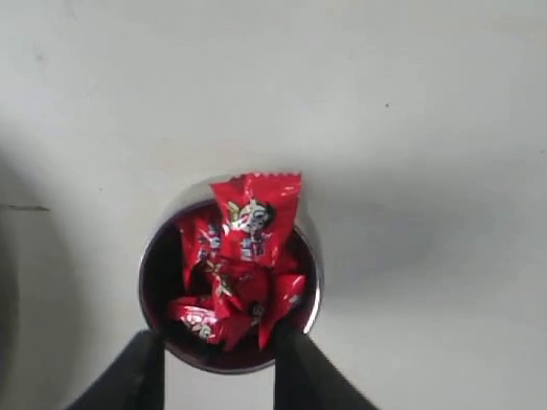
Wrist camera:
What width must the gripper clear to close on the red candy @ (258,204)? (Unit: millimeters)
Maybe 23 mm.
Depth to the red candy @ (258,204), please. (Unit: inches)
6.5 in.
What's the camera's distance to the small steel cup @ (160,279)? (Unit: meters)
Depth: 0.194 m.
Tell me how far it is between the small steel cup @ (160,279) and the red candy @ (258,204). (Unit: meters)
Close to 0.053 m.
